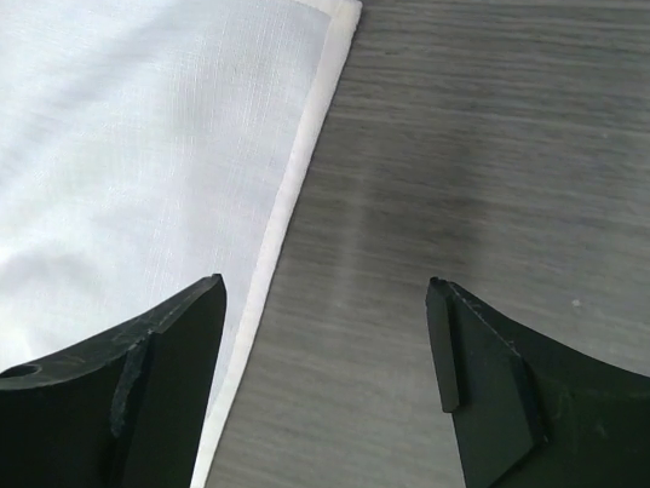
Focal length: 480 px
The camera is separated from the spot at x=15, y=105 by 23.4 cm.
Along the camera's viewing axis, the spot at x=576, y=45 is 16.4 cm out.
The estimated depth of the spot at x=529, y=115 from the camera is 17.3 cm.
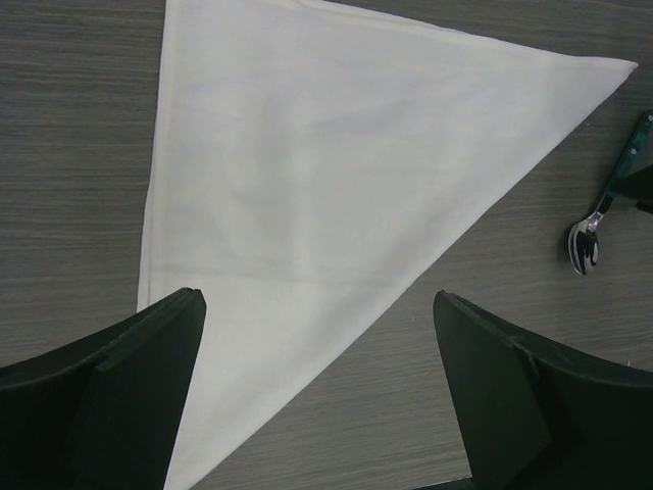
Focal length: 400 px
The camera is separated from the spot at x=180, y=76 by 32.6 cm.
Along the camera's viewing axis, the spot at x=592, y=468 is 6.6 cm out.
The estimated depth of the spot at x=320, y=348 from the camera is 37.0 cm.
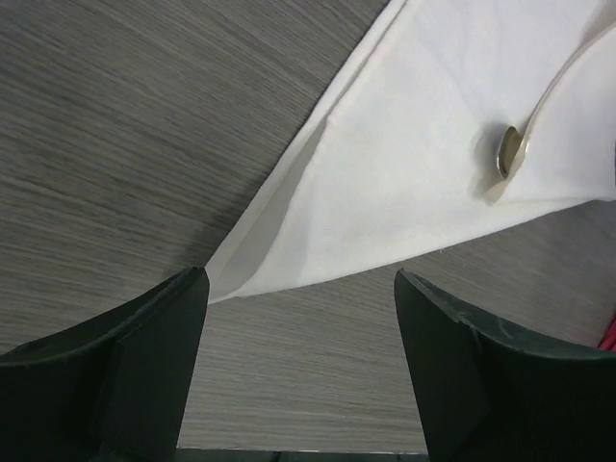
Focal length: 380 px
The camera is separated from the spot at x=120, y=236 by 18.3 cm.
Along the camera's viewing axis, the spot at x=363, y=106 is 23.7 cm out.
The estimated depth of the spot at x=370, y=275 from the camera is 26.7 cm.
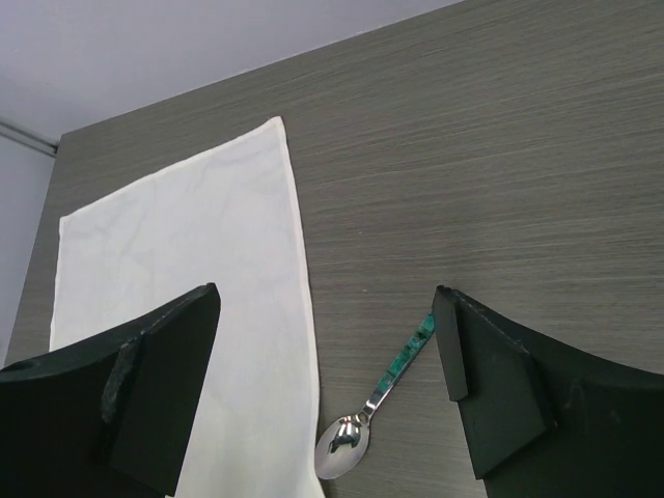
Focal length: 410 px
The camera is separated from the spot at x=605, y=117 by 35.7 cm.
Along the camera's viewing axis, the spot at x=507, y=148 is 39.1 cm out.
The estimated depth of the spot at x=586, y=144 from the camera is 35.9 cm.
